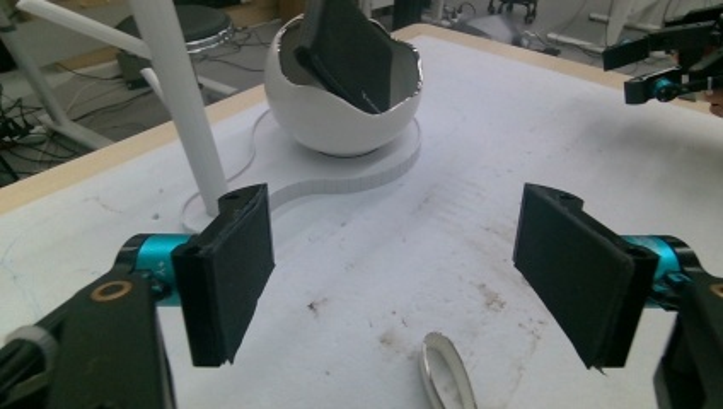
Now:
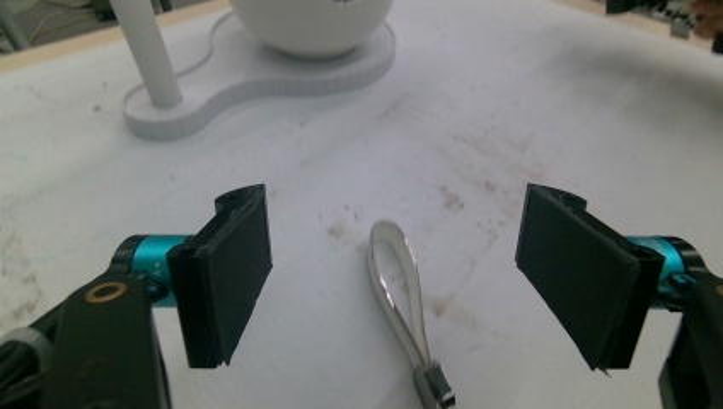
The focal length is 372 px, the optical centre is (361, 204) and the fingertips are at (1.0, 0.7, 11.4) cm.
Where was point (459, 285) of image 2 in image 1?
[510, 393]
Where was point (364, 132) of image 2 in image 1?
[401, 228]
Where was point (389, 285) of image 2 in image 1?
[443, 395]
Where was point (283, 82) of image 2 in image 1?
[323, 181]
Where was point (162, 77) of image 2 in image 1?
[214, 180]
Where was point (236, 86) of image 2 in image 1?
[279, 187]
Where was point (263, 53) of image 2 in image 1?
[301, 154]
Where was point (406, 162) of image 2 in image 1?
[445, 260]
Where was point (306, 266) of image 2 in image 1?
[362, 379]
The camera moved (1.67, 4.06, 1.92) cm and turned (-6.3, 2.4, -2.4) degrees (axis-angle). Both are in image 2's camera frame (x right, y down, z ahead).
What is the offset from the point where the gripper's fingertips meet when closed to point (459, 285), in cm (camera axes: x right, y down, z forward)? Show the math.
Same point in image 1: (510, 393)
Lens distortion: small
Corrected for the turn = (510, 393) rotated by (6.3, -2.4, 2.4) degrees = (479, 347)
Parallax in y = 347 - 285 = 62 px
Pixels from centre = 347 - 204 = 143 px
Depth = (focal length * move down - pixels from centre * move ahead) / parallax = (372 * 4.06 - 143 * 1.92) / 62 = (1510.32 - 274.56) / 62 = 1235.76 / 62 = 19.9 cm
Right of the camera = (x - centre x) * depth / focal length = (459 - 361) * 19.9 / 372 = 5.2 cm
Down from the camera = (y - centre y) * depth / focal length = (285 - 204) * 19.9 / 372 = 4.3 cm
Offset = (right, down, depth) - fingertips = (5.2, 4.3, 19.9) - (1.0, 0.7, 11.4) = (4.2, 3.6, 8.5) cm
Would the fingertips close on that exact spot? no
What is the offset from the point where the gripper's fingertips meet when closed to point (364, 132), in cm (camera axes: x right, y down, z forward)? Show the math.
Same point in image 1: (401, 228)
Lens distortion: small
Corrected for the turn = (401, 228) rotated by (6.3, -2.4, 2.4) degrees = (385, 188)
Parallax in y = 188 - 132 = 56 px
Pixels from centre = 188 - 204 = -16 px
Depth = (focal length * move down - pixels from centre * move ahead) / parallax = (372 * 4.06 - (-16) * 1.92) / 56 = (1510.32 - (-30.72)) / 56 = 1541.04 / 56 = 27.5 cm
Right of the camera = (x - centre x) * depth / focal length = (364 - 361) * 27.5 / 372 = 0.2 cm
Down from the camera = (y - centre y) * depth / focal length = (132 - 204) * 27.5 / 372 = -5.3 cm
Offset = (right, down, depth) - fingertips = (0.2, -5.3, 27.5) - (1.0, 0.7, 11.4) = (-0.8, -6.0, 16.1) cm
Would the fingertips close on that exact spot? no
